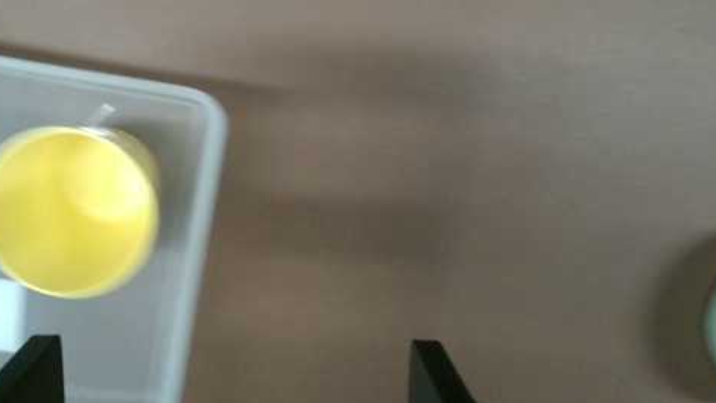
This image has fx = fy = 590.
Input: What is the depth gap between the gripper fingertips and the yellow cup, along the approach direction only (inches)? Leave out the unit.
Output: 6.5
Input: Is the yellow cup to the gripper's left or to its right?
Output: left
